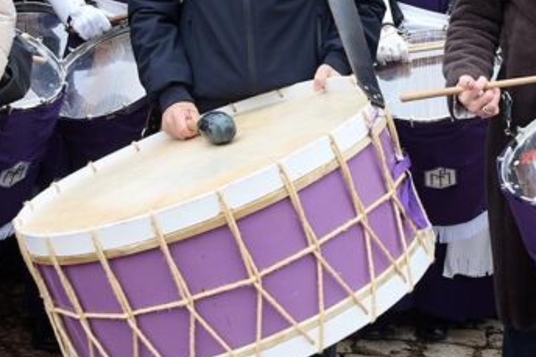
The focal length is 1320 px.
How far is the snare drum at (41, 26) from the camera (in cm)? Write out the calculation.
Edge pixels: (14, 5), (67, 39)
Actual size: about 24.5 cm
Apparent size = sqrt((67 - 14)^2 + (39 - 5)^2) = 63 px
Distance from the camera = focal length * actual size / apparent size = 1320 * 24.5 / 63 = 513.3 cm
